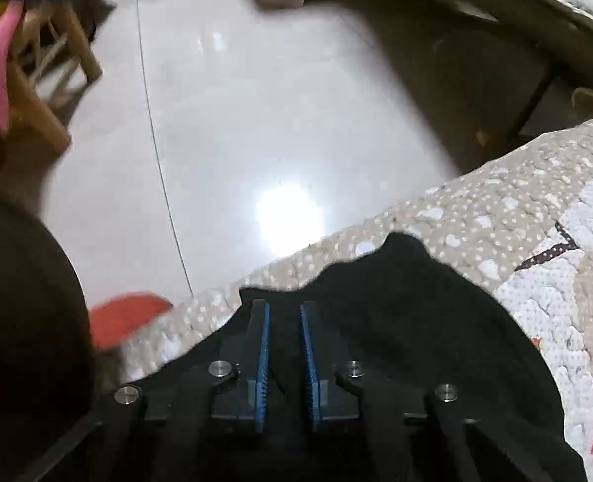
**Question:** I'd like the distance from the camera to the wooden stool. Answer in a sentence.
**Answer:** The range from the camera to the wooden stool is 40.5 cm.

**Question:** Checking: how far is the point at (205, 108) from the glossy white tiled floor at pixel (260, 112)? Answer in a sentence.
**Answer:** Going straight from the point at (205, 108) to the glossy white tiled floor at pixel (260, 112) covers 12.4 cm.

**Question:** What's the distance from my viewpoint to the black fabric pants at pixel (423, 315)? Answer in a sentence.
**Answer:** The black fabric pants at pixel (423, 315) lies at roughly 12.6 cm from the camera.

